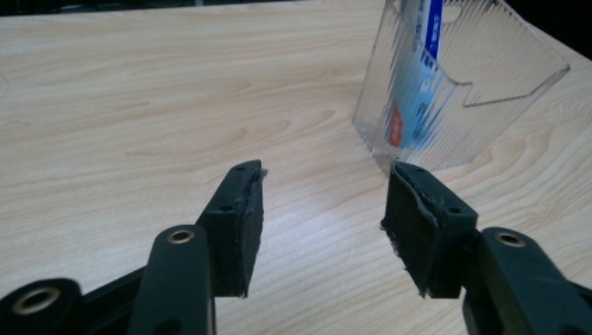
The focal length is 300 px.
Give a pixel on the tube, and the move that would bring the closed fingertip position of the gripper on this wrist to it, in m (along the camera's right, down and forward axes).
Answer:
[419,98], offset (0.073, -0.054, 0.090)

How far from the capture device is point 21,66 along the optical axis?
0.29m

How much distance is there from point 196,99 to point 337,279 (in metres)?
0.21

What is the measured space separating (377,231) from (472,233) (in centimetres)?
16.5

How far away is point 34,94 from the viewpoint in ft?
0.88

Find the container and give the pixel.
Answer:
(458, 90)

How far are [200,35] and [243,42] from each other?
52 millimetres

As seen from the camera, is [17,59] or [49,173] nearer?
[49,173]

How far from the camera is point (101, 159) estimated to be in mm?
235

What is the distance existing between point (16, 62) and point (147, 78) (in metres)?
0.12

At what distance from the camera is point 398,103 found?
226 mm

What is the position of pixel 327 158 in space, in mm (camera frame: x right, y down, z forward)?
(27, -8, 269)

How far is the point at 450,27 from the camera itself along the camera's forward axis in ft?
0.84

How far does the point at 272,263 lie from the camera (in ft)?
0.67

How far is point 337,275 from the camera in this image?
20.6 centimetres

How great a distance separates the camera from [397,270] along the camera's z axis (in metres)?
0.21

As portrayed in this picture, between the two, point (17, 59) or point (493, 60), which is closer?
point (493, 60)

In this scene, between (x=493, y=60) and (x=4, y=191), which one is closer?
(x=4, y=191)

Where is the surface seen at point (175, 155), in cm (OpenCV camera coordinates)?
(-9.9, -1.0, 24.7)
